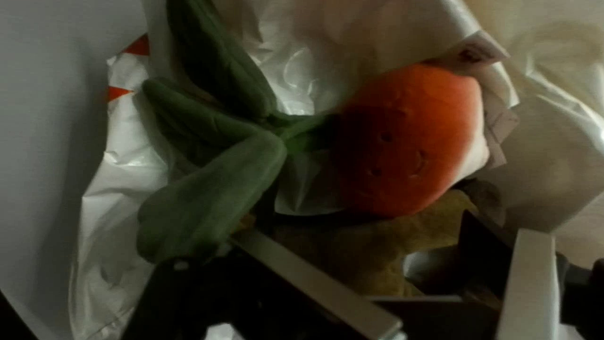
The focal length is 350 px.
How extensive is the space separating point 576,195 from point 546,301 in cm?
13.2

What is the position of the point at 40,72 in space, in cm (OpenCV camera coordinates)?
(-20.5, -7.8, 27.0)

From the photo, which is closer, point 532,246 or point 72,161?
point 532,246

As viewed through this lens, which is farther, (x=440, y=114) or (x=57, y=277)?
(x=57, y=277)

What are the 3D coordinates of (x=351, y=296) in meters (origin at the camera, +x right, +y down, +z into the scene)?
(0.012, 0.031, 0.087)

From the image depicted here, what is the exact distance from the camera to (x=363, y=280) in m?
0.200

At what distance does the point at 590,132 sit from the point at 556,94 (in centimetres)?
2.4

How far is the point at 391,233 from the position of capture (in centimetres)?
19.7

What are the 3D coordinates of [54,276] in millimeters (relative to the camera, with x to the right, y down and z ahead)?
(-271, 113, 376)

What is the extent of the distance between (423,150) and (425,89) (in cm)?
2.8

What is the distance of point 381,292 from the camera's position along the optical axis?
197 millimetres

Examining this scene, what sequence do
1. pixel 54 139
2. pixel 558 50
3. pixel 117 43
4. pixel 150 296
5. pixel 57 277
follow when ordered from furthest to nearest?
1. pixel 57 277
2. pixel 54 139
3. pixel 117 43
4. pixel 558 50
5. pixel 150 296

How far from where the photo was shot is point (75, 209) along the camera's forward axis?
0.328m

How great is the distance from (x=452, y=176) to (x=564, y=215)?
3.36 inches

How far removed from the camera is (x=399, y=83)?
0.159m

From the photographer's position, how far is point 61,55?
10.25 inches

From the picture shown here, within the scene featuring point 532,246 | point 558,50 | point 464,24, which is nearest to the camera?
point 532,246

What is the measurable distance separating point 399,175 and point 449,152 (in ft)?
0.080

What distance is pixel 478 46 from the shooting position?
15.4 cm

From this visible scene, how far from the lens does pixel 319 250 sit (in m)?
0.209

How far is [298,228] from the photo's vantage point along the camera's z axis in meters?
0.217

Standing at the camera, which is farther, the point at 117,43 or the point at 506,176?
the point at 117,43

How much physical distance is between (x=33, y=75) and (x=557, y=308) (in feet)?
1.149
